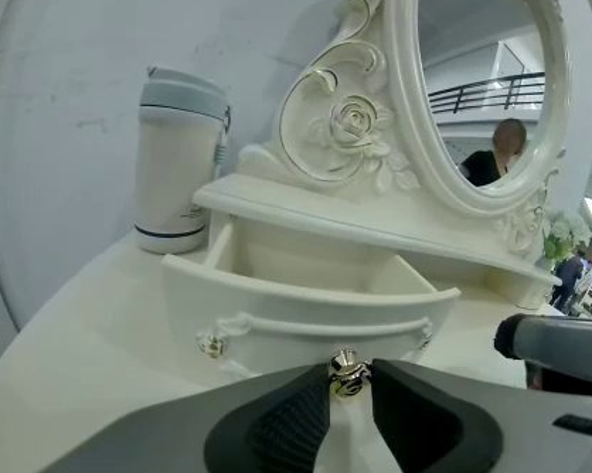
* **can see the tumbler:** 1
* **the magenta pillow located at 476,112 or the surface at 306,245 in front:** Not in frame
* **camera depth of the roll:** Roll not found
